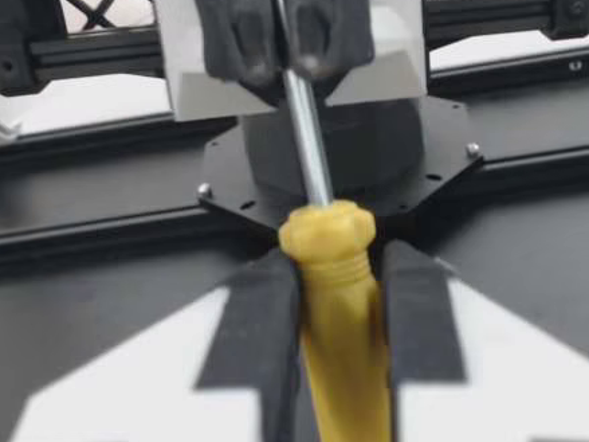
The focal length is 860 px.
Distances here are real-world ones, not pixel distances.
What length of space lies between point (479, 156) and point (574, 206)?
0.237 ft

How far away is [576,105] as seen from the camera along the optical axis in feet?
2.232

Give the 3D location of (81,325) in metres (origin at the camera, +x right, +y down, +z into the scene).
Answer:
(-0.129, 0.064, 0.520)

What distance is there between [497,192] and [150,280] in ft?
0.787

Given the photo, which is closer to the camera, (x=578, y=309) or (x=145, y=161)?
(x=578, y=309)

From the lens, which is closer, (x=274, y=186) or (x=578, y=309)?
(x=578, y=309)

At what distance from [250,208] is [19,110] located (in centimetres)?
33.8

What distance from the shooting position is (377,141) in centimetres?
55.1

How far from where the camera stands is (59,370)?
19.07 inches

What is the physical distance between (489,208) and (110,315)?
0.253 metres

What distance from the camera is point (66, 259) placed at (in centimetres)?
59.3

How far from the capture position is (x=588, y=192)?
565mm

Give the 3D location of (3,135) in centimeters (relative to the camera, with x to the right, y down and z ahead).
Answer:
(-26.0, -7.7, 78.1)

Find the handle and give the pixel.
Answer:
[340,382]

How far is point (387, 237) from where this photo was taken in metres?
0.539

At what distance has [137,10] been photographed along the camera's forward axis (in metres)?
0.786

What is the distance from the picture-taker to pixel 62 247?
60.5 centimetres

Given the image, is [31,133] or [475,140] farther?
[31,133]
